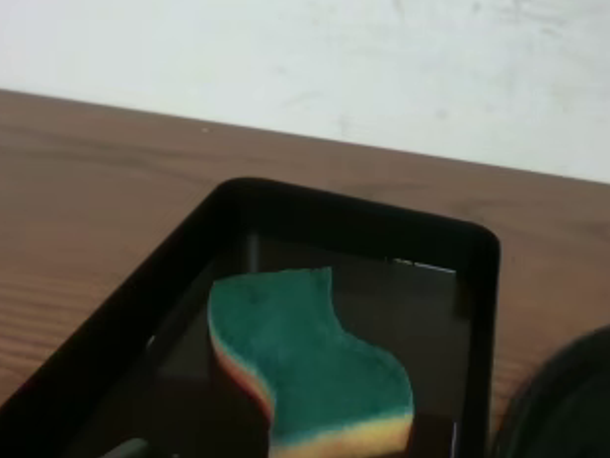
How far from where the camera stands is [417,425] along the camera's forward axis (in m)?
0.31

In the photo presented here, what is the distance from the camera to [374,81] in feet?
1.91

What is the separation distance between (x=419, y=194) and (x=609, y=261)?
0.16m

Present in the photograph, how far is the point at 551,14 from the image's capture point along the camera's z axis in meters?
0.52

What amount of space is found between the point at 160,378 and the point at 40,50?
41.4 centimetres

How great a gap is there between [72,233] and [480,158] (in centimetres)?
35.7

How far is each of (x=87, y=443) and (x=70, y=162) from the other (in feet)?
0.96

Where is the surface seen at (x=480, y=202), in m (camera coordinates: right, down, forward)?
(0.149, -0.023, 0.530)

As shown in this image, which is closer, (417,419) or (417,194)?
(417,419)

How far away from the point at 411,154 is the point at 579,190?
0.525ft

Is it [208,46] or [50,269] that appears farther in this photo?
[208,46]

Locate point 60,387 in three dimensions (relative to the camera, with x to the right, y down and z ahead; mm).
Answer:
(-103, 68, 291)

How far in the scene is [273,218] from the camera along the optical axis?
44.3 cm

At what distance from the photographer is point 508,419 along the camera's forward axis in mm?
294

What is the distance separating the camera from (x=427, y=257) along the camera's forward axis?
42.6 centimetres

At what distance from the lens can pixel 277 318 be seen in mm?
334

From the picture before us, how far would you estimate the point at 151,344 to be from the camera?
35.2 centimetres

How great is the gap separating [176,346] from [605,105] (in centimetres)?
42.8

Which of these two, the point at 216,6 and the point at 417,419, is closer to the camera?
the point at 417,419

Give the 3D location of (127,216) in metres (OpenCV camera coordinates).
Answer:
(-0.121, -0.008, 0.474)

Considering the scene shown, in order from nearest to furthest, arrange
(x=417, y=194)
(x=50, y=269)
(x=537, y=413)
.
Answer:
1. (x=537, y=413)
2. (x=50, y=269)
3. (x=417, y=194)

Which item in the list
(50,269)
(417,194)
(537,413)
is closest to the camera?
(537,413)

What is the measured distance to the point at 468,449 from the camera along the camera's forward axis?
0.958ft
